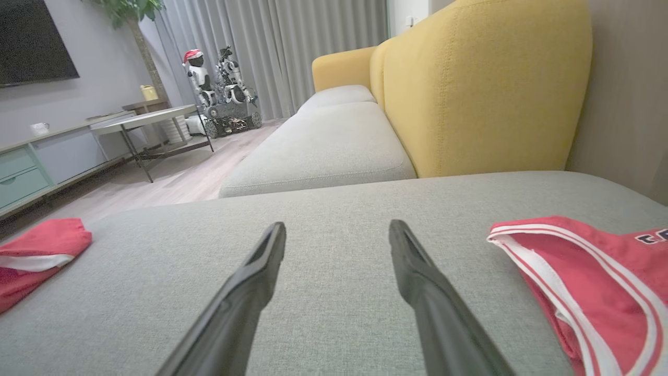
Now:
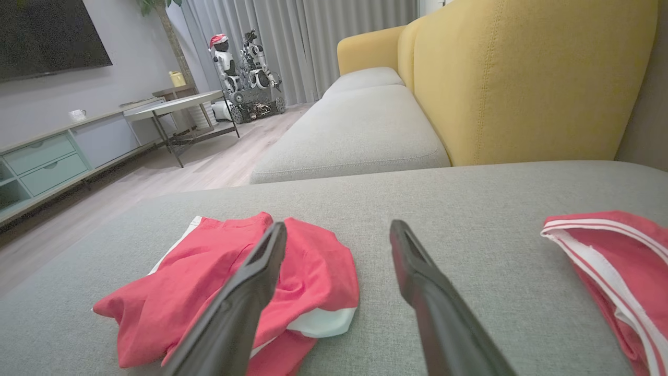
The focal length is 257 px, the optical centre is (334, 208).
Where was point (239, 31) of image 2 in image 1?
[214, 47]
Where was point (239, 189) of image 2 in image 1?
[205, 203]
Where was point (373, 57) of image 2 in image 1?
[347, 75]
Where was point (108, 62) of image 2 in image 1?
[75, 75]
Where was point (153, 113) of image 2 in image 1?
[122, 126]
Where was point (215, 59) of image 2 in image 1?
[189, 74]
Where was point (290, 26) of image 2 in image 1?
[266, 44]
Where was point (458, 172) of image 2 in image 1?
[419, 184]
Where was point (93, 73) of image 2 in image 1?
[58, 86]
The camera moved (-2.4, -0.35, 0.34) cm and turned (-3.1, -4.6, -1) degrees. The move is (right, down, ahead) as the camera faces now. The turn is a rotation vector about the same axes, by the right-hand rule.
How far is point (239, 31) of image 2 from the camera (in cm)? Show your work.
Match in image 1: (214, 47)
Lens distortion: small
With the camera's turn undone = (214, 47) rotated by (3.1, 4.6, 1) degrees = (237, 31)
Shift in x = 237 − 239 = -2 px, too small to triangulate
Depth by eye ≈ 333.0 cm
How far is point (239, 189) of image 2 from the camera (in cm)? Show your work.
Match in image 1: (205, 203)
Lens distortion: small
With the camera's turn undone = (205, 203) rotated by (3.1, 4.6, 1) degrees = (230, 187)
Shift in x = 230 − 239 = -9 px, too small to triangulate
Depth by eye ≈ 55.8 cm
